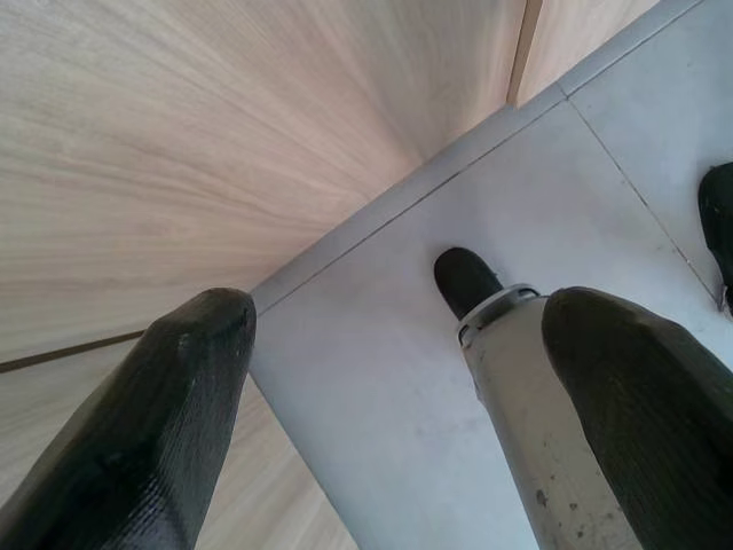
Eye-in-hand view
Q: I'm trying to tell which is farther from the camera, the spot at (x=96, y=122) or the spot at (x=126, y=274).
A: spot at (x=126, y=274)
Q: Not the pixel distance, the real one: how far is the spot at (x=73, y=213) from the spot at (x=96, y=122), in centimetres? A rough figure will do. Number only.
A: 7
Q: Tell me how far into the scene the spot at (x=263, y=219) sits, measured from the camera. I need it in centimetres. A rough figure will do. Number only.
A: 42
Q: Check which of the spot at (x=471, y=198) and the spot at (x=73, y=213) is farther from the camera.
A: spot at (x=471, y=198)
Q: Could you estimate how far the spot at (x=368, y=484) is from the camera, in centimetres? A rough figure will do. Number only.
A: 67
